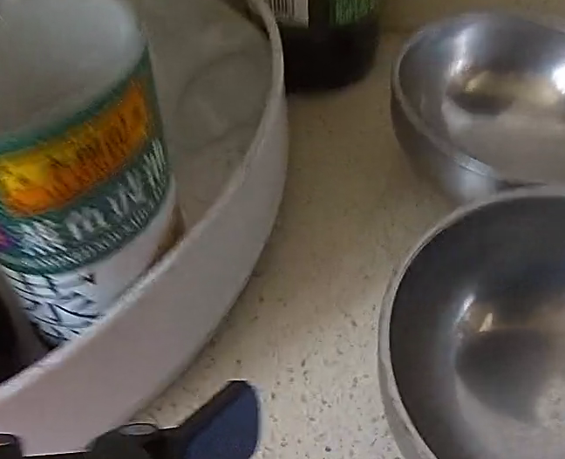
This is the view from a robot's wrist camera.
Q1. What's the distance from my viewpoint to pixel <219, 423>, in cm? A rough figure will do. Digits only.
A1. 12

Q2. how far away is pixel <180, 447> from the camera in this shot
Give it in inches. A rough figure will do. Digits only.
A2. 4

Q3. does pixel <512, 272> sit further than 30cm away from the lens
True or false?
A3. false

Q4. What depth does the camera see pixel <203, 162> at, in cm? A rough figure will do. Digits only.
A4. 23

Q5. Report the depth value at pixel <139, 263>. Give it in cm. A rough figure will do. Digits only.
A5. 18

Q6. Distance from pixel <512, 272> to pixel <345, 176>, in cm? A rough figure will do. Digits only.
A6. 11

